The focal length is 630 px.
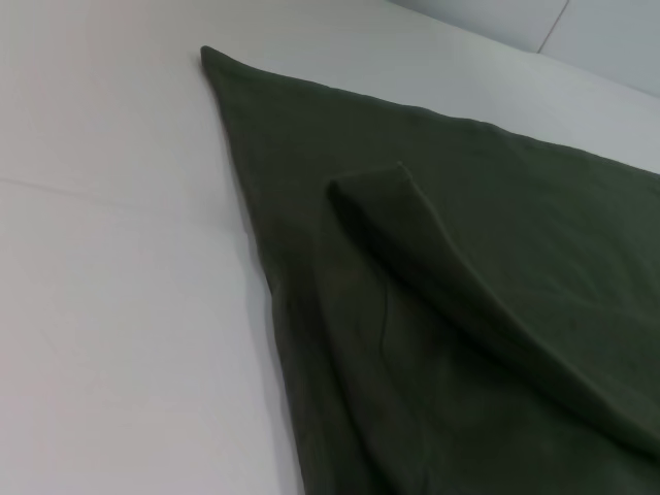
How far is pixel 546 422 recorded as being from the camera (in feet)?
0.906

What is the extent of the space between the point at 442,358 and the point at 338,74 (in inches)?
12.35

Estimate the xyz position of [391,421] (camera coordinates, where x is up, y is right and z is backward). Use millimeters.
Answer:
(-65, 26, -240)

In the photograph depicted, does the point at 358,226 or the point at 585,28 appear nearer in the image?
the point at 358,226

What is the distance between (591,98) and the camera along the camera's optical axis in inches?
30.99

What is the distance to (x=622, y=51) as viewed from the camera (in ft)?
2.927

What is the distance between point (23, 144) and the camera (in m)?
0.296

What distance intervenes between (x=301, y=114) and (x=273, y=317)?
201 millimetres

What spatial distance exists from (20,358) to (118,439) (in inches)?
1.72

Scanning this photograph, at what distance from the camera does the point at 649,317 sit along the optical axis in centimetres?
38.8

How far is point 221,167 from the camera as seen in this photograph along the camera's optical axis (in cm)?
34.5

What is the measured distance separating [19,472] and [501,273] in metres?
0.268

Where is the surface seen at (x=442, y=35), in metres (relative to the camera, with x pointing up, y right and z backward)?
(0.260, 0.144, -0.760)

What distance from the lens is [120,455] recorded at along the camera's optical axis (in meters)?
0.195

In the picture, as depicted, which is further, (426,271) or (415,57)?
(415,57)

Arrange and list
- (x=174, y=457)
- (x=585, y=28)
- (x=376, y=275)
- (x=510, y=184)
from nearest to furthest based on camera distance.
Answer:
(x=174, y=457), (x=376, y=275), (x=510, y=184), (x=585, y=28)

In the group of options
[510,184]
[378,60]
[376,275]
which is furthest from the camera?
[378,60]

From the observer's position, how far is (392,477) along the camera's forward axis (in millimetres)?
220

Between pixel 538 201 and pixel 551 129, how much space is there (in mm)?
195

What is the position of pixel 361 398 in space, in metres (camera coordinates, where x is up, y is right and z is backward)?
(-0.057, 0.015, -0.243)

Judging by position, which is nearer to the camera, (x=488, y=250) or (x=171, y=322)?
(x=171, y=322)

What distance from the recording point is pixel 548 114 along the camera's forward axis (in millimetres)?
662

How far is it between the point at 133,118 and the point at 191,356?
17.2 cm
